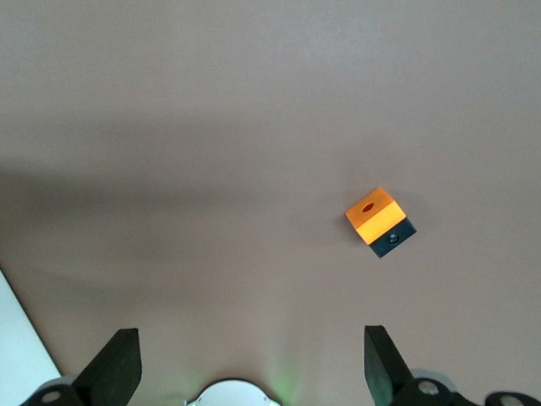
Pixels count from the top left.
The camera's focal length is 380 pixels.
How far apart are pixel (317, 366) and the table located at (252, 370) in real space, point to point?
About 126mm.
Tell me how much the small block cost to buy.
I can't tell what the block cost from a photo.
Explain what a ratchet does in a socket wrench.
It lets the handle swing back freely while turning the fastener in only one direction.
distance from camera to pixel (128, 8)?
About 526mm.
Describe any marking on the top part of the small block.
There is a dark oval spot that looks like a hole on one of its faces.
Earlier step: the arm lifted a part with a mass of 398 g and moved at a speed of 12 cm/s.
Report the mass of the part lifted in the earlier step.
The part had a mass of 398 g.
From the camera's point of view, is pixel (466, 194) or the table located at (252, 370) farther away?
The table located at (252, 370).
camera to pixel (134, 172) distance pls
About 604mm.
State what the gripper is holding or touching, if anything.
Nothing; the gripper is empty.
